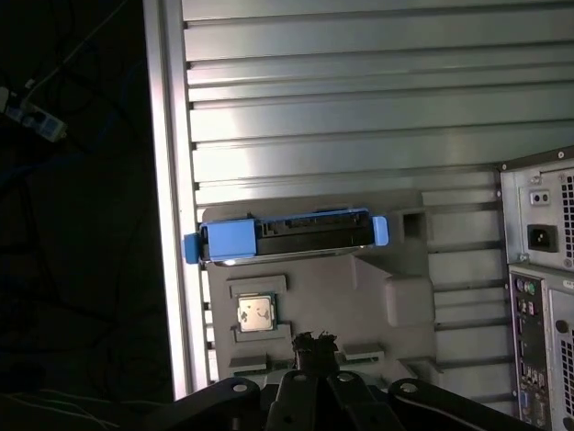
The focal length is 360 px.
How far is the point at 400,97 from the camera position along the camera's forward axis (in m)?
0.360

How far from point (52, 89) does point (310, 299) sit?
3.921 ft

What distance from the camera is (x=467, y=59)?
36.1 cm

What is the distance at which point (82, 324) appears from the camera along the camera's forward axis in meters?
1.148

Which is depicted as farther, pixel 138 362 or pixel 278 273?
pixel 138 362

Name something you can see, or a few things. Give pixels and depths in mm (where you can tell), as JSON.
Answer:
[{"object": "disk", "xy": [289, 236], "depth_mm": 204}, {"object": "processor chip", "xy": [255, 314], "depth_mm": 338}, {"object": "grey holder", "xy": [381, 299]}]

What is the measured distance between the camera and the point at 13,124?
1.131m

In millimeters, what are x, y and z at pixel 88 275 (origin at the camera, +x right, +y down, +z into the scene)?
(-630, 190, 1146)

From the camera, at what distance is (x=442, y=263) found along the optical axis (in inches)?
14.20

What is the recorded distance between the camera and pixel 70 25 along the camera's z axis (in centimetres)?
114.5

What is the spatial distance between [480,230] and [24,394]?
4.637 feet

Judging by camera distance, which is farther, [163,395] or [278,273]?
[163,395]

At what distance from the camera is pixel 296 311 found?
351 millimetres

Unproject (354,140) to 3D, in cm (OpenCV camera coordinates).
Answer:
(6.6, -7.4, 35.9)

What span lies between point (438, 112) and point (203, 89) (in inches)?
9.19

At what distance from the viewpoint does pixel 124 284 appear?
115.2cm

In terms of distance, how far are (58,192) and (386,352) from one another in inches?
45.40
